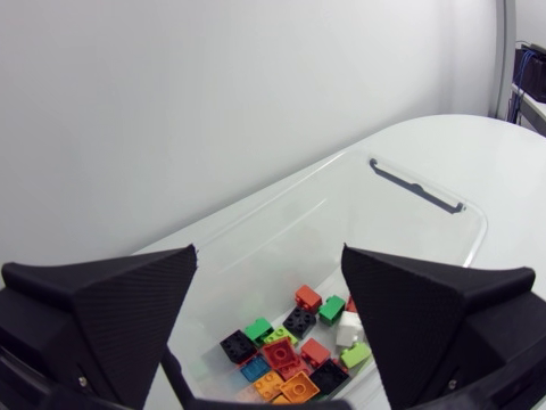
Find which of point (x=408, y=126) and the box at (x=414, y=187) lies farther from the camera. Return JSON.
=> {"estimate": "point (x=408, y=126)"}
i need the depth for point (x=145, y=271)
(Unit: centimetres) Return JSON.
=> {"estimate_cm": 6.3}
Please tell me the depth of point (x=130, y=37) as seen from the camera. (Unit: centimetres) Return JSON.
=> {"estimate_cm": 28.5}
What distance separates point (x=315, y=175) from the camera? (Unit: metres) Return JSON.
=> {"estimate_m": 0.271}
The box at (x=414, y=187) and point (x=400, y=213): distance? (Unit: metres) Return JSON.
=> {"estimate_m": 0.041}
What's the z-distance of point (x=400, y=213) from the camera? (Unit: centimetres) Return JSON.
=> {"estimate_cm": 27.5}
